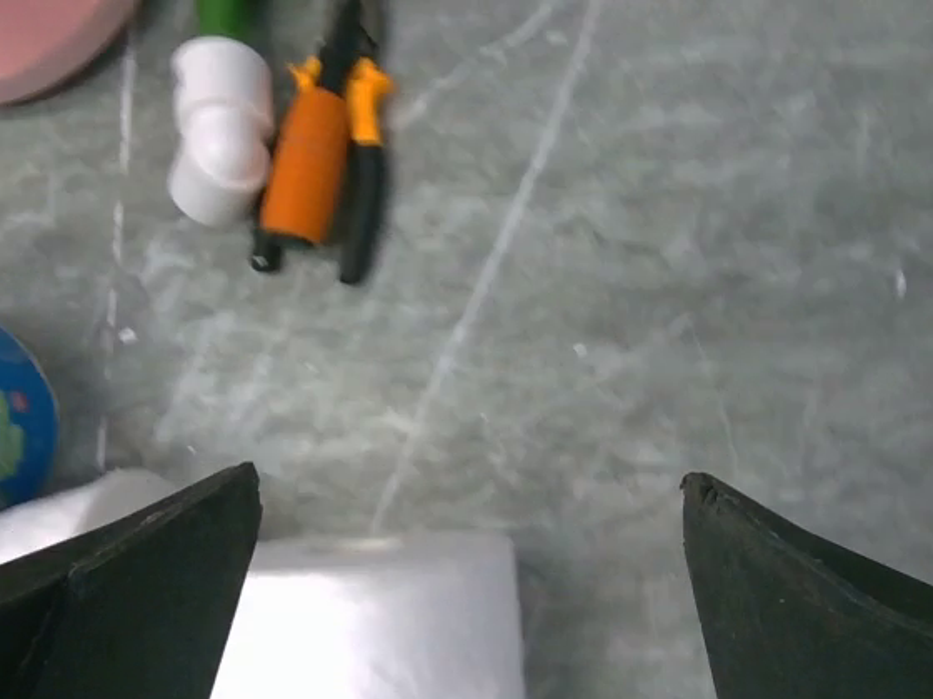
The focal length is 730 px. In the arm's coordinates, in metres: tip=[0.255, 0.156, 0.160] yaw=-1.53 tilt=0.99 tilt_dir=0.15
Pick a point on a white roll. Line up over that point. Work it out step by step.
White roll: at (369, 683)
Spot straight below the gripper: (538, 482)
Gap right in the picture ≈ -0.034 m
Gap up in the picture ≈ -0.053 m
Picture right, in the arm's axes = (cos(yaw), sin(yaw)) = (cos(-1.53), sin(-1.53)) = (0.041, -0.999)
Picture up, in the arm's axes = (-sin(yaw), cos(yaw)) = (0.999, 0.041)
Move = gap right × picture right + gap up × picture up = -0.034 × (0.041, -0.999) + (-0.053) × (0.999, 0.041) = (-0.054, 0.032) m
New position = tip + move = (0.255, 0.156) + (-0.054, 0.032) = (0.201, 0.188) m
Length of the move = √((-0.054)² + 0.032²) = 0.063 m
Lined up to begin with (within 0.02 m)? 0.063 ≥ 0.02, so no
